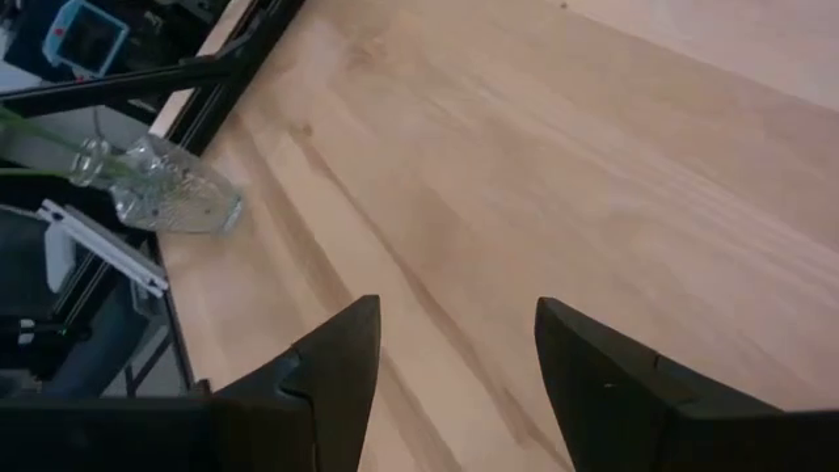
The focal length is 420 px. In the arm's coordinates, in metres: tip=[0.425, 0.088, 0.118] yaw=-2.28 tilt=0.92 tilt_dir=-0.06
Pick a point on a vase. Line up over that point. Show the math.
Vase: at (173, 196)
Spot straight below the gripper: (604, 342)
Offset right in the image ≈ -0.320 m
Offset up in the image ≈ 0.135 m
Image right, in the arm's axes = (cos(yaw), sin(yaw)) = (cos(-2.28), sin(-2.28)) = (-0.651, -0.759)
Image up, in the arm's axes = (-sin(yaw), cos(yaw)) = (0.759, -0.651)
Move = offset right × image right + offset up × image up = -0.320 × (-0.651, -0.759) + 0.135 × (0.759, -0.651) = (0.311, 0.155) m
Target = tip + move = (0.425, 0.088) + (0.311, 0.155) = (0.736, 0.243) m
Length of the move = √(0.311² + 0.155²) = 0.347 m
Lined up before moving (within 0.02 m)? 0.347 ≥ 0.02, so no
